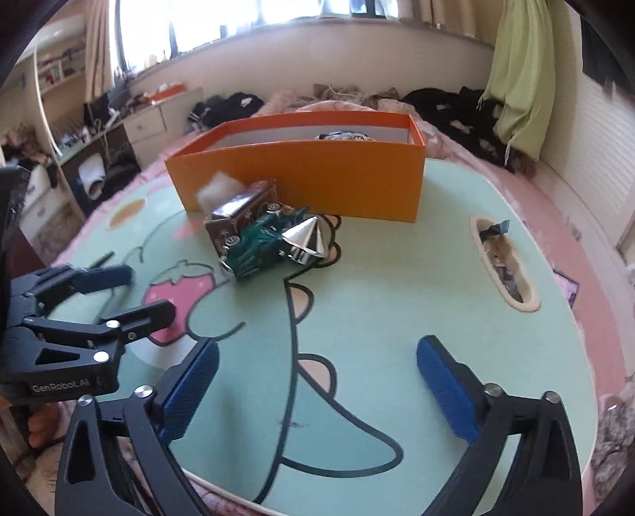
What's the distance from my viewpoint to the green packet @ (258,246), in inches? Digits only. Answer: 6.1
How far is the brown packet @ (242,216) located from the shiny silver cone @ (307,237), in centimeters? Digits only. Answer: 4.8
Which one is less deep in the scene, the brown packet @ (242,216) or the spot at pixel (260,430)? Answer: spot at pixel (260,430)
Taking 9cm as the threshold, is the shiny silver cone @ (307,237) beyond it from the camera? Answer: Yes.
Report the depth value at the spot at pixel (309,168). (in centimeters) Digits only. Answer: 18.1
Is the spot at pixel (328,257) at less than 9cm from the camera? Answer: No.
